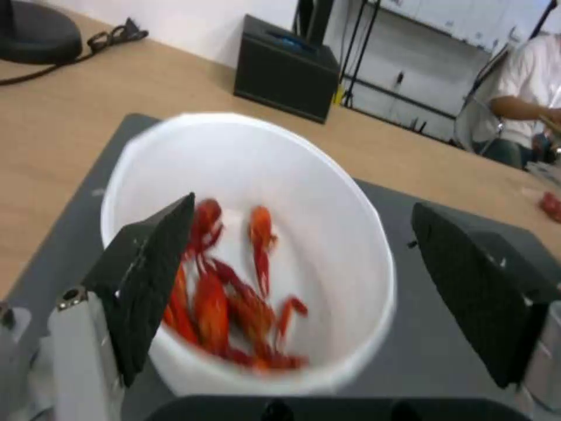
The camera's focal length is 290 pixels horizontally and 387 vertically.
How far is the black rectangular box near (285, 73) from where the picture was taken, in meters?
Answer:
0.555 meters
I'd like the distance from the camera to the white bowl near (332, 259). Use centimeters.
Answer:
30.4 centimeters
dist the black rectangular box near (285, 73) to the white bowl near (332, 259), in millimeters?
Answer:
350 millimeters
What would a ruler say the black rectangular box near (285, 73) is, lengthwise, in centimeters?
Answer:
19.9 centimeters
